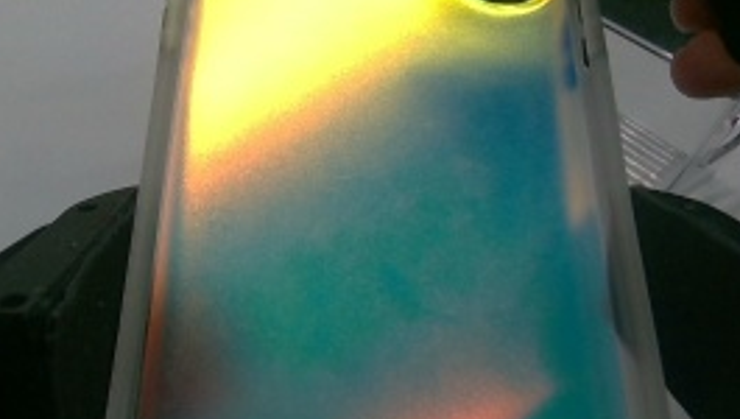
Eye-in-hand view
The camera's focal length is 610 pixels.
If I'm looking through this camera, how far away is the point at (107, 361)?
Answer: Roughly 0.078 meters.
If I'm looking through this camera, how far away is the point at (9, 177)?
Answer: Roughly 0.211 meters.
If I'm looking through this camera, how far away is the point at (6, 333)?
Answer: Roughly 0.062 meters.
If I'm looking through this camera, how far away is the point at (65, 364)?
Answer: Roughly 0.066 meters.
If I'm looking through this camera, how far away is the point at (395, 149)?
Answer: Roughly 0.091 meters.
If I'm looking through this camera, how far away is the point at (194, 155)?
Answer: Roughly 0.087 meters.
